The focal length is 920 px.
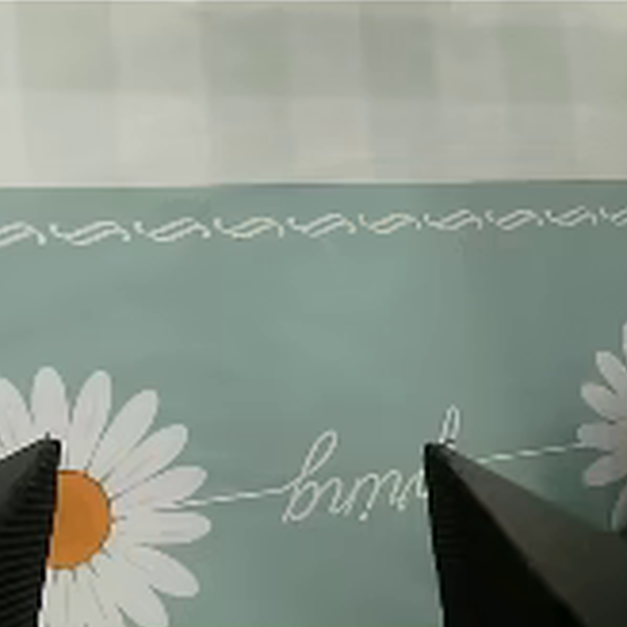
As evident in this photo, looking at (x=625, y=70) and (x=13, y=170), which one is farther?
(x=625, y=70)

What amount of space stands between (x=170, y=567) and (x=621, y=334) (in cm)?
25.8

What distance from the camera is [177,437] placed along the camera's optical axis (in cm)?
37.4

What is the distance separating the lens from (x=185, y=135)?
15.31 inches

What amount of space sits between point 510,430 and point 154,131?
21.7 centimetres

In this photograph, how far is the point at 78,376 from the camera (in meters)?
0.359

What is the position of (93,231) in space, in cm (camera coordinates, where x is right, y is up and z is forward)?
(-8.9, 3.3, 36.9)

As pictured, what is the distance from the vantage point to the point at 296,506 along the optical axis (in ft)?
1.291

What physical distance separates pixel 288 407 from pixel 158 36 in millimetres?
167

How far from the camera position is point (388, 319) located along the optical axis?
423 mm

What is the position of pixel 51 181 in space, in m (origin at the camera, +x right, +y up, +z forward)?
(-0.105, 0.053, 0.363)

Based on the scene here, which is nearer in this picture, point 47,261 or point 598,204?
point 47,261

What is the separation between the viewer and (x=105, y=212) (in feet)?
1.219

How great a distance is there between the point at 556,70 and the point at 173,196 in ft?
0.707

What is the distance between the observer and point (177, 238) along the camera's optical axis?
384mm

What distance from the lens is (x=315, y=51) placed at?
0.419m

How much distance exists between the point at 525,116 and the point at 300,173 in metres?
0.129

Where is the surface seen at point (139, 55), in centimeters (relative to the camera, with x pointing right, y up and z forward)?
(-7.3, 10.8, 38.3)

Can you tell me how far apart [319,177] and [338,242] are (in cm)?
3.0

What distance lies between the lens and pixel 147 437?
14.50 inches

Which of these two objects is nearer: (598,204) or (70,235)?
(70,235)
